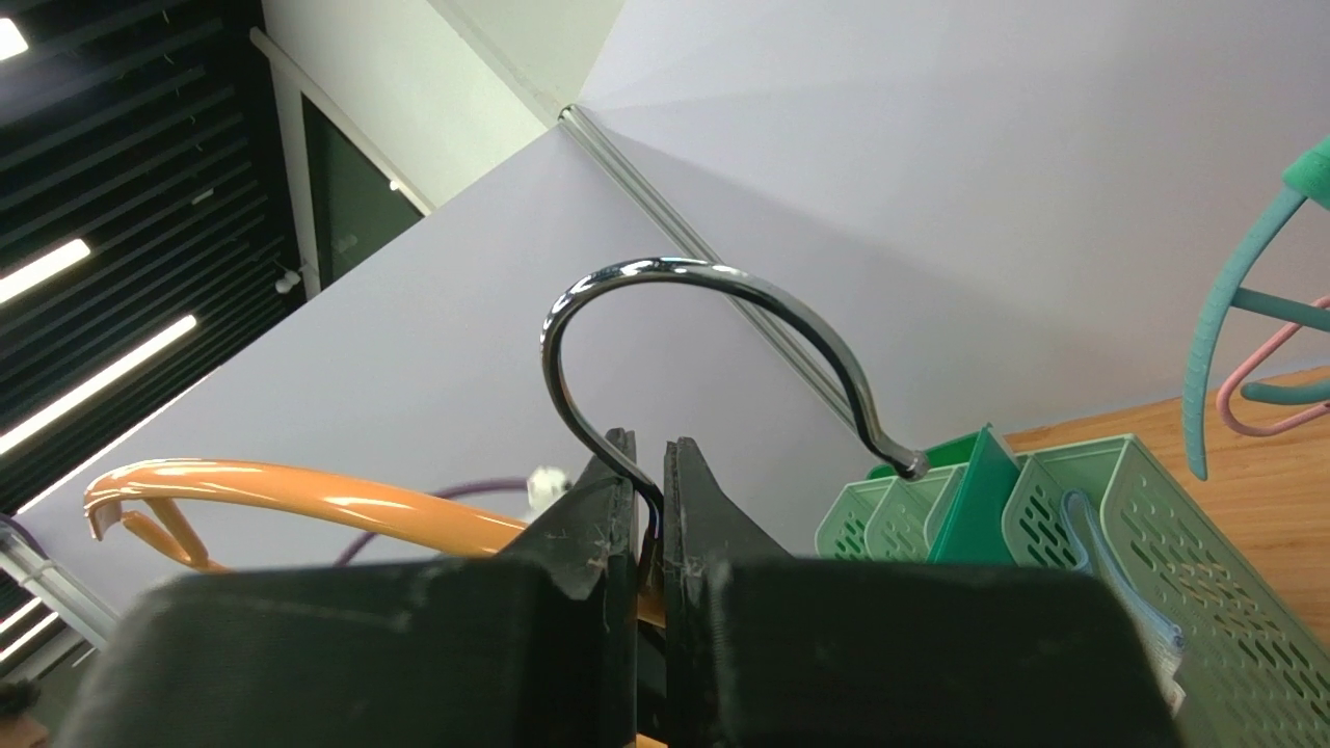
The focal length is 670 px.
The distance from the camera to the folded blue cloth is 413 mm.
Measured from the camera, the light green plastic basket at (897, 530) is 673 mm away.
